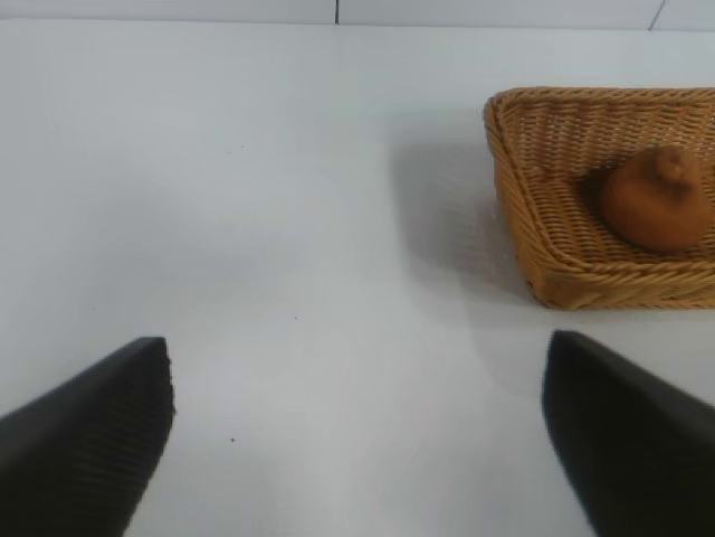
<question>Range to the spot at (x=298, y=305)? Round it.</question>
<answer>41 cm</answer>
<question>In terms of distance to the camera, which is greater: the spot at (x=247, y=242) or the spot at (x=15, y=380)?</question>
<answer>the spot at (x=247, y=242)</answer>
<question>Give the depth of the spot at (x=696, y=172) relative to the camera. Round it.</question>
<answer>42 cm</answer>
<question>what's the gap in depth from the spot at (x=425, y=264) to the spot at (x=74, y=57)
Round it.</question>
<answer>15 cm</answer>
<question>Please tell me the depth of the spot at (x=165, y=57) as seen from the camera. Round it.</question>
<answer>61 cm</answer>
